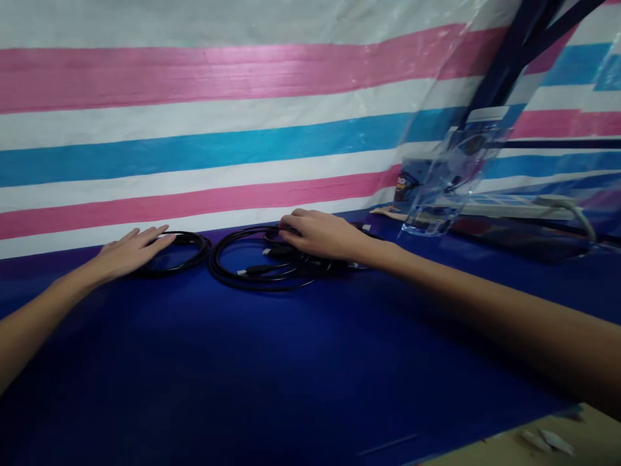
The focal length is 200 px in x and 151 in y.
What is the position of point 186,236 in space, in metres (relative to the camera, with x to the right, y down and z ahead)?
(-0.222, 0.009, 0.329)

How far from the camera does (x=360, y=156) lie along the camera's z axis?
46.4 cm

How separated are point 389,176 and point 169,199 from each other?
51.2 cm

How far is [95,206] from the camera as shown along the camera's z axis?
0.309 m

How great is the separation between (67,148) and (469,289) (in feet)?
1.801

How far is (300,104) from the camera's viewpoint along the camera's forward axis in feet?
1.203

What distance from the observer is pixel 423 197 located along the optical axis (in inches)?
17.38

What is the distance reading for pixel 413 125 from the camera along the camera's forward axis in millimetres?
500

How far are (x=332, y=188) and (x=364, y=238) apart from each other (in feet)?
0.965

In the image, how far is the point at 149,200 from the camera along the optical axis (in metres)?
0.350

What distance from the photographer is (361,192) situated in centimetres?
53.0

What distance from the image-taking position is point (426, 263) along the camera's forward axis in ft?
0.735

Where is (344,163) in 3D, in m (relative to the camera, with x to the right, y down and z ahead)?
(0.063, -0.189, 0.457)

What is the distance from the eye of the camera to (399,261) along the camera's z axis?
8.62 inches

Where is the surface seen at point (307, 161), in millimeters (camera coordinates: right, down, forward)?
(-9, -190, 422)

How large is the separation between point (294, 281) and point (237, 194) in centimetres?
27.7
